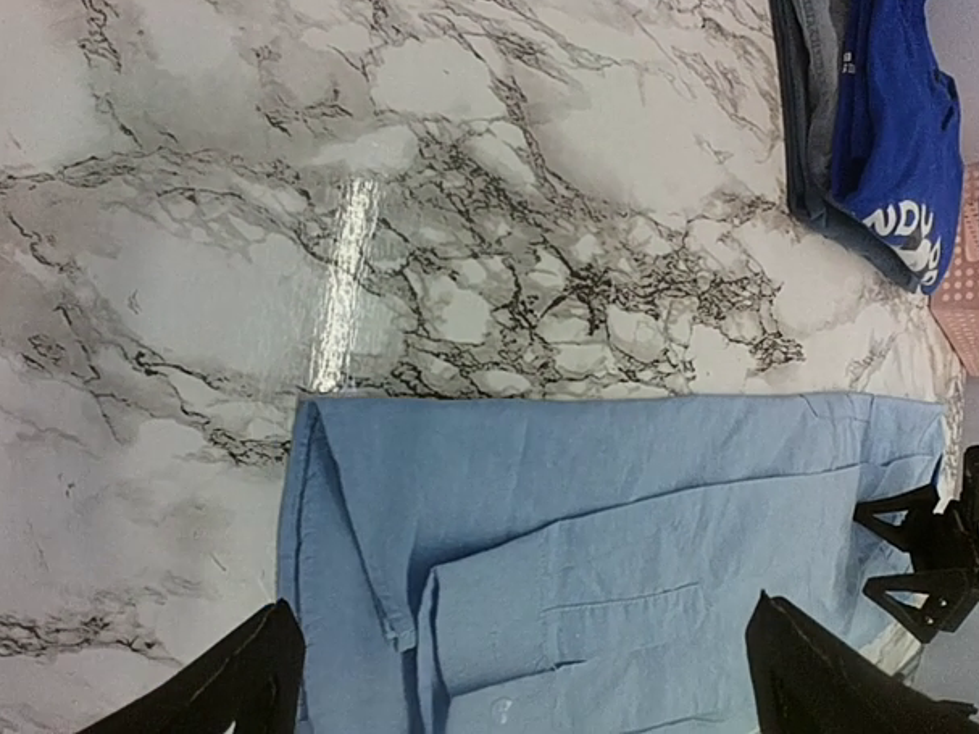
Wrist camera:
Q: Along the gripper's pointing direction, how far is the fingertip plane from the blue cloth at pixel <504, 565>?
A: 99 mm
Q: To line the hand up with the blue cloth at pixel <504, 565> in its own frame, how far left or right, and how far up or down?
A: left by 8 mm / down by 83 mm
